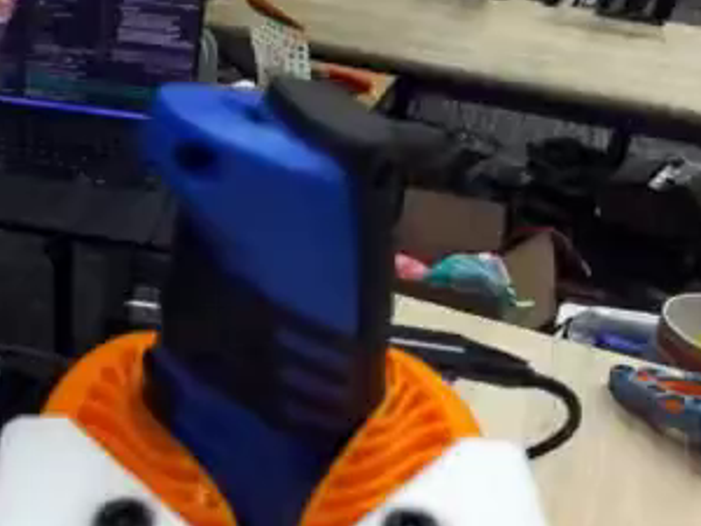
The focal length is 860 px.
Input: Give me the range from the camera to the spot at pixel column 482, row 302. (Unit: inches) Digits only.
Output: 39.3
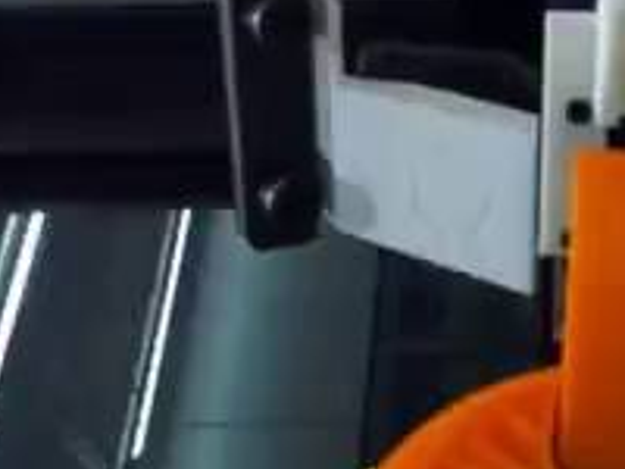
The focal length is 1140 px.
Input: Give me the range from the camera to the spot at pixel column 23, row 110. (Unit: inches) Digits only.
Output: 148.4
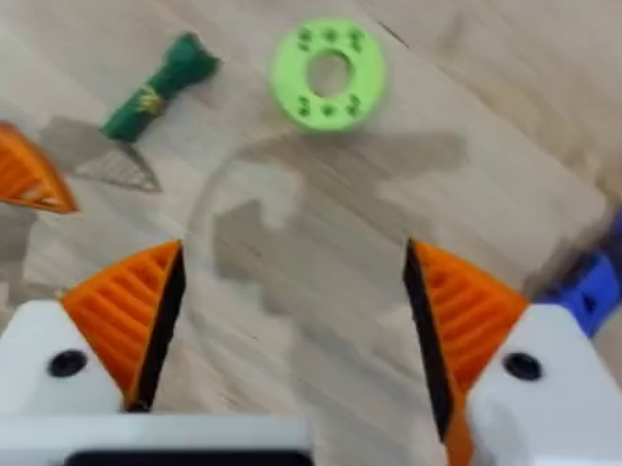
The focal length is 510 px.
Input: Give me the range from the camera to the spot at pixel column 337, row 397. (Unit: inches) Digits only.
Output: 18.0
